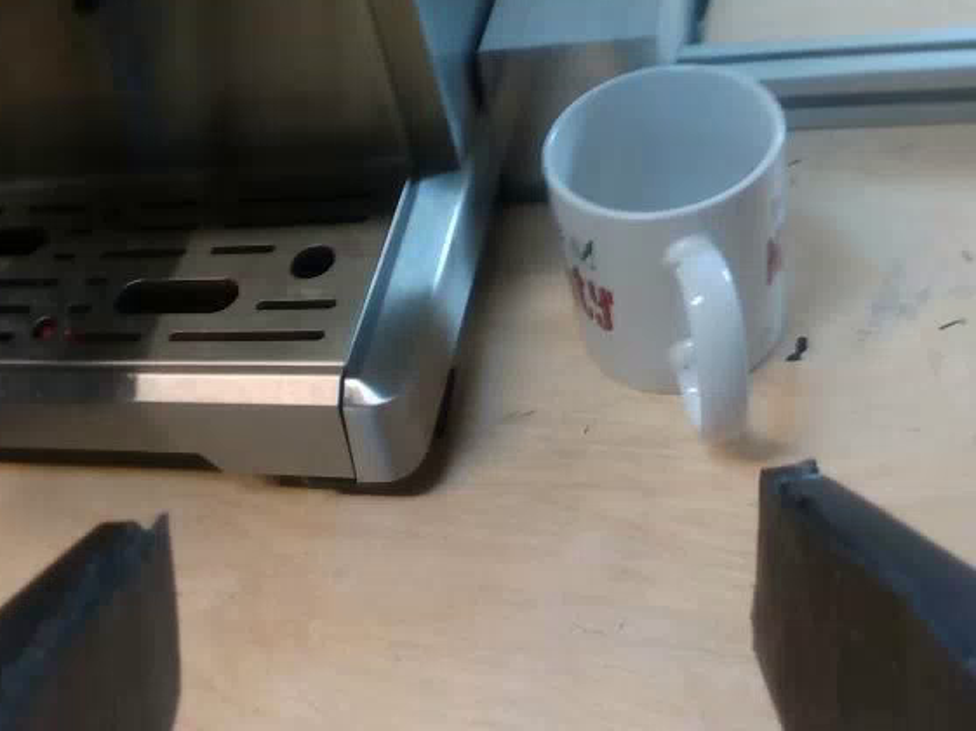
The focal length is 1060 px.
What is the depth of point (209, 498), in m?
0.431
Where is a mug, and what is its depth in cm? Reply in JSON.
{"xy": [674, 225], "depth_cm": 34.0}
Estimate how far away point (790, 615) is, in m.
0.103
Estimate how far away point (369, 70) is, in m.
0.426
